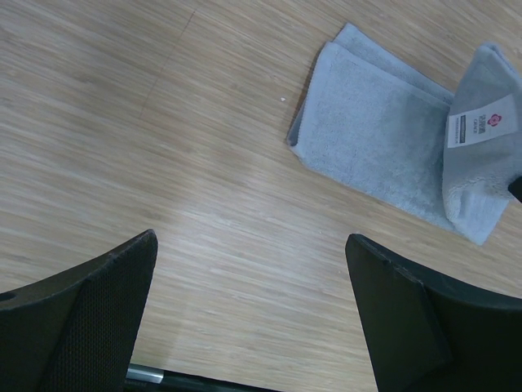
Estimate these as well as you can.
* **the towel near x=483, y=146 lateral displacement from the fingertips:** 0.195 m right
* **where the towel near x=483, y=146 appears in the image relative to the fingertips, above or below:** above
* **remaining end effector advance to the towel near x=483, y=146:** 0.125 m
